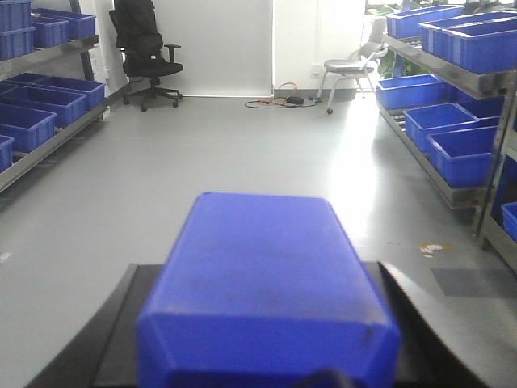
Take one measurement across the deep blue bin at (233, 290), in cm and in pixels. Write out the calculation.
True span ≈ 4.3 cm
Endpoints: (152, 290), (377, 290)
Apparent span = 377 - 152 = 225 px
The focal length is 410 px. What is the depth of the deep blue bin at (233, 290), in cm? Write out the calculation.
Depth = focal length × true span / apparent span = 410 × 4.3 / 225 = 7.8 cm
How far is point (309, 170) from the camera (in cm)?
265.2
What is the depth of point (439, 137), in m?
2.149
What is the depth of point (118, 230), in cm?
203.4
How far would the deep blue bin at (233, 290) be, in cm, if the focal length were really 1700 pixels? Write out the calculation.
Depth = focal length × true span / apparent span = 1700 × 4.3 / 225 = 32.5 cm
